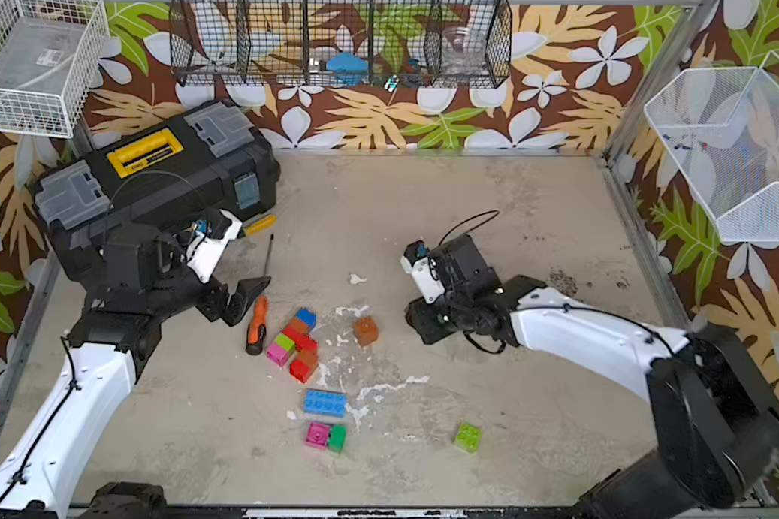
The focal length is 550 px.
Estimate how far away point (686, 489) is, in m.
0.481
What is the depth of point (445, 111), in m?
1.186
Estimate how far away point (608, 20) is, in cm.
101.8
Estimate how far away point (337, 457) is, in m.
0.833
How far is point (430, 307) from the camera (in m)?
0.821
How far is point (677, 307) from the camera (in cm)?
104.8
